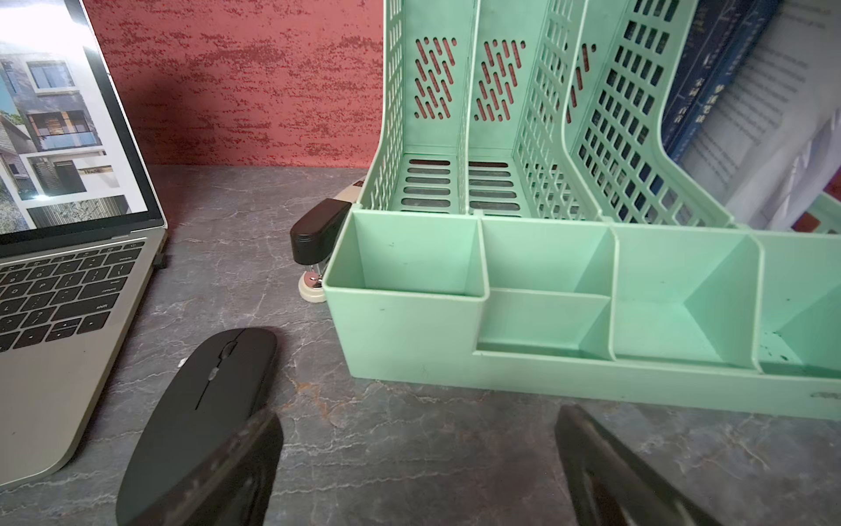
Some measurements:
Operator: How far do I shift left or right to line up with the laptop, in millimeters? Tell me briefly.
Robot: Probably 328 mm left.
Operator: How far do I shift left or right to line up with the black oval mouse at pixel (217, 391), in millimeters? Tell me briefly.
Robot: Probably 121 mm left.
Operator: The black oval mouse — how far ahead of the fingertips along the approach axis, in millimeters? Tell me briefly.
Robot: Something like 62 mm.
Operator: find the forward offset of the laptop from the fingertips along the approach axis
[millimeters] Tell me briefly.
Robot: About 206 mm.
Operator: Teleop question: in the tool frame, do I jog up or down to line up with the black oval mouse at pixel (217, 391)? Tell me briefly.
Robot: Go down.
